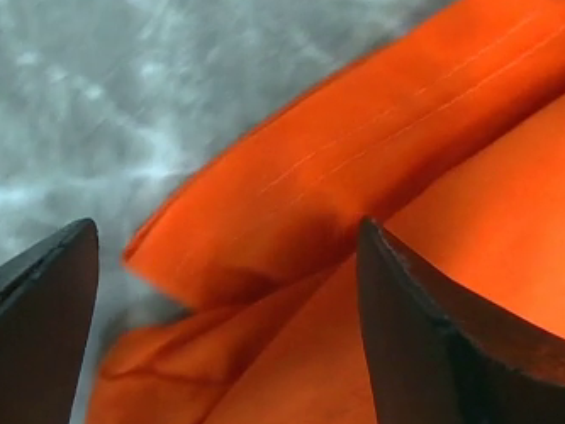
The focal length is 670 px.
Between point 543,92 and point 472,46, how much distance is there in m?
0.019

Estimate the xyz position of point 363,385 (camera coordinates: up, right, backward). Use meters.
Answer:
(-0.040, 0.019, -0.161)

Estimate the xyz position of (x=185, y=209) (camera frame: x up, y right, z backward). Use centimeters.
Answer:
(0.1, -2.4, -16.5)

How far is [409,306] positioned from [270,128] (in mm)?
71

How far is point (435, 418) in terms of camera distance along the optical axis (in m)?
0.089

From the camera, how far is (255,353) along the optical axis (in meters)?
0.170

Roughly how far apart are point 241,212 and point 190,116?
0.089ft

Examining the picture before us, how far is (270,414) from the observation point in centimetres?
16.6

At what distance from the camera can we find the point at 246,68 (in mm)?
156

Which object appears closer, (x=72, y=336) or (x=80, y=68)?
(x=72, y=336)

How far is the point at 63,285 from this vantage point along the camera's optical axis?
12.2 cm

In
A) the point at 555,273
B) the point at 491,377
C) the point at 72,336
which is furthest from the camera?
the point at 555,273

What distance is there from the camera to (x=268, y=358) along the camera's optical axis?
0.166 meters

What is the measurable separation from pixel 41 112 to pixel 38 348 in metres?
0.067

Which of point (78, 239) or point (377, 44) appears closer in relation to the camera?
point (78, 239)

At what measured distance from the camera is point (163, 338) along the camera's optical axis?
17.6 cm

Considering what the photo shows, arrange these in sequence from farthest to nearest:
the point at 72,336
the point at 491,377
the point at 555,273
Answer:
1. the point at 555,273
2. the point at 72,336
3. the point at 491,377

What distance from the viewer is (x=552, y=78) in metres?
0.149

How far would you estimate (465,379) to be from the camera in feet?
0.252

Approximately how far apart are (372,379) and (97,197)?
0.260 feet

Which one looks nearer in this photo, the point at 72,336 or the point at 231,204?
the point at 72,336

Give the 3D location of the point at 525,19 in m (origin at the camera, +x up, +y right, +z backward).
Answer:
(0.042, 0.053, -0.144)

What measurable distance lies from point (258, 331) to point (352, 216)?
37mm
